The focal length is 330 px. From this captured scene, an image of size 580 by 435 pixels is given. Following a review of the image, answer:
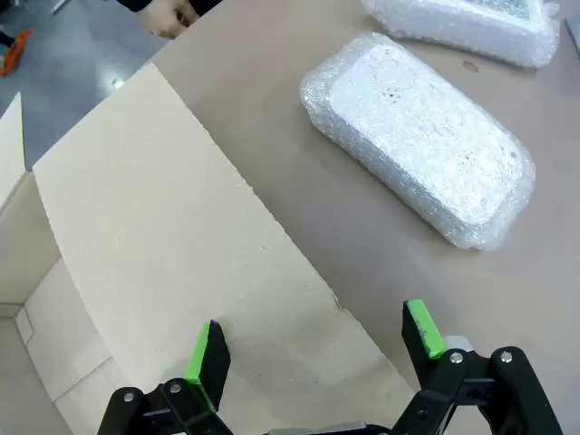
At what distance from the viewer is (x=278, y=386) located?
0.431 ft

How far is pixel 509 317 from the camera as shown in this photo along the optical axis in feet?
0.69

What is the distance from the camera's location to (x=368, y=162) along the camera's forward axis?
0.734ft

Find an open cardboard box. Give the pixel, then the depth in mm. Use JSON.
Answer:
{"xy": [137, 263], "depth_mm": 153}

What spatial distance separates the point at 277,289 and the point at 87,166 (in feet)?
0.44

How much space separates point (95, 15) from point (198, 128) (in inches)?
94.77

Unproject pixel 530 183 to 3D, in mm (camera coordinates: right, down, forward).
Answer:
(161, -26, 177)

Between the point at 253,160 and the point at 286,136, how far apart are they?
0.111ft

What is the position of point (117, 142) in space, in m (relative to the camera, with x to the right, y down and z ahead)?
(-0.097, -0.045, 0.164)

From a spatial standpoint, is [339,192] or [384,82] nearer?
[384,82]

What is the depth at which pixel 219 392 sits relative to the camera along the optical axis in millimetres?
109

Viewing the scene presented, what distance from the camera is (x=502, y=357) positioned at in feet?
0.28

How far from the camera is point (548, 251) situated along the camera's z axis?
0.682 feet

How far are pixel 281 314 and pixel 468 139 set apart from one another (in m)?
0.16

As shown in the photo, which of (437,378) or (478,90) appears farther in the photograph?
(478,90)

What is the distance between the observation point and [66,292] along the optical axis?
0.29 meters

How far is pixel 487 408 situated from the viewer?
83 millimetres

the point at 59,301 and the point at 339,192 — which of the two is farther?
the point at 59,301
